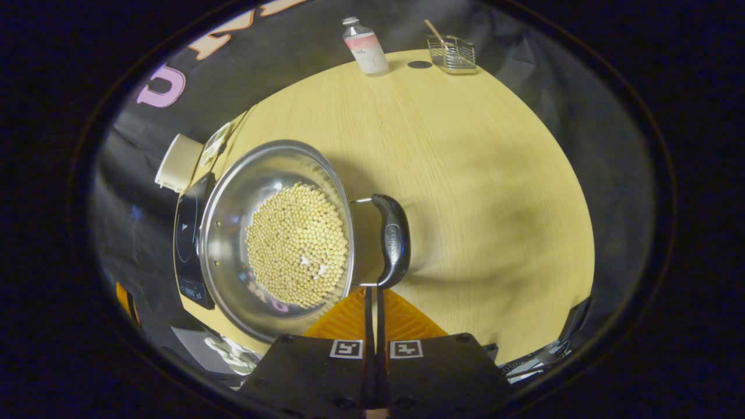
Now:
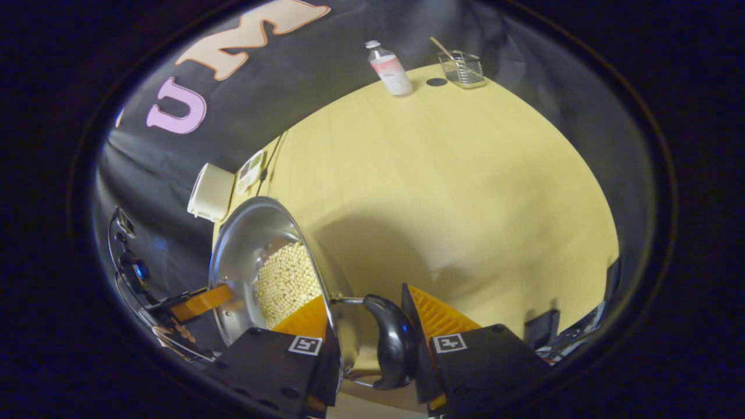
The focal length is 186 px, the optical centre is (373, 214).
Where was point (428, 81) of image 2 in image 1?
[410, 63]
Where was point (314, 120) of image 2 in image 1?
[282, 95]
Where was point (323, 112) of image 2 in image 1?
[294, 88]
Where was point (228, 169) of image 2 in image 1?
[198, 140]
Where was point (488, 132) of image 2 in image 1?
[460, 122]
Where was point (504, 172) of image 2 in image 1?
[467, 172]
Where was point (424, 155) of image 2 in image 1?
[373, 140]
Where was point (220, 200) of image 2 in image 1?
[185, 171]
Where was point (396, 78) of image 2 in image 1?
[368, 55]
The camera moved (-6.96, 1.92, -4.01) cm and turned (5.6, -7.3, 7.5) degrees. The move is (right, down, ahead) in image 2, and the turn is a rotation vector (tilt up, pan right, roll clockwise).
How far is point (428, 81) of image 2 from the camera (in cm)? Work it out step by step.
In image 1: (410, 63)
Lens distortion: too large to triangulate
Depth ≈ 35.7 cm
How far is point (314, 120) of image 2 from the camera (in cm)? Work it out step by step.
In image 1: (282, 95)
Lens distortion: too large to triangulate
Depth ≈ 49.9 cm
